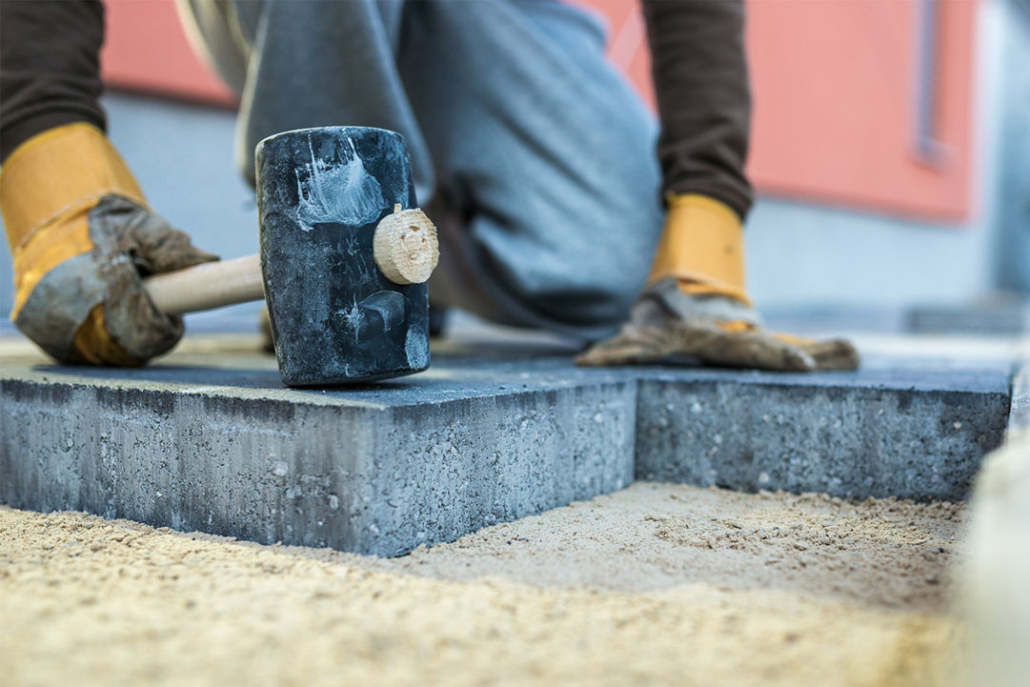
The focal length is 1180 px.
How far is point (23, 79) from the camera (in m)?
0.701
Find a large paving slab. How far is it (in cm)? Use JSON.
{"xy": [822, 430], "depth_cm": 66.6}
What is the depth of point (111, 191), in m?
0.697
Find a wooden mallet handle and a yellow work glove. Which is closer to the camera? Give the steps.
Wooden mallet handle: pixel (244, 273), depth: about 61.0 cm
Yellow work glove: pixel (708, 304), depth: about 77.6 cm
Depths: 61.0 < 77.6
Closer: wooden mallet handle
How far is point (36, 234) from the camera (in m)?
0.683
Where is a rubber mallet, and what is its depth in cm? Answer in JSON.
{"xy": [330, 259], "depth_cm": 55.3}
